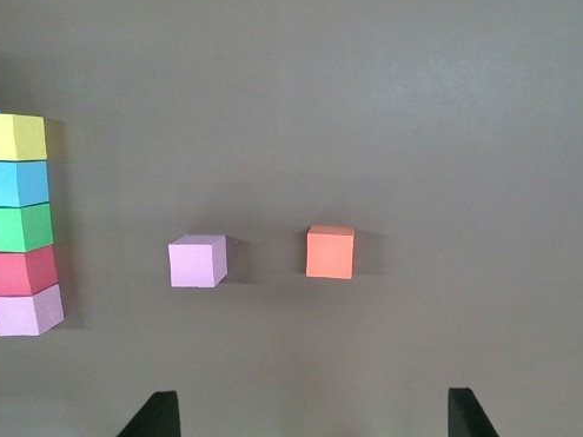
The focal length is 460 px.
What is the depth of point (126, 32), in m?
0.620
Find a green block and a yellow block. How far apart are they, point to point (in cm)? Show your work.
Green block: pixel (20, 230), depth ≈ 62.1 cm
Yellow block: pixel (0, 136), depth ≈ 59.2 cm
Offset in the image plane ≈ 12.4 cm
Depth offset = 62.1 − 59.2 = 2.9 cm
Straight-line distance = √(offset in the image plane² + depth offset²) = √(12.4² + 2.9²) = 12.7 cm
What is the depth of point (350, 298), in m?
0.683
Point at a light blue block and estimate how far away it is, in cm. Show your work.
Position in the image: (5, 183)
Edges: (11, 161), (11, 206)
Apparent size = 206 − 161 = 45 px
True size ≈ 6.0 cm
Distance from the camera = focal length × true size ÷ apparent size = 460 × 6.0 ÷ 45 = 61.3 cm
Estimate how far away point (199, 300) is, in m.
0.694
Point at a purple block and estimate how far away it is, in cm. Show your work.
Position in the image: (196, 256)
Edges: (170, 261), (226, 261)
Apparent size = 226 − 170 = 56 px
True size ≈ 7.7 cm
Distance from the camera = focal length × true size ÷ apparent size = 460 × 7.7 ÷ 56 = 63.2 cm
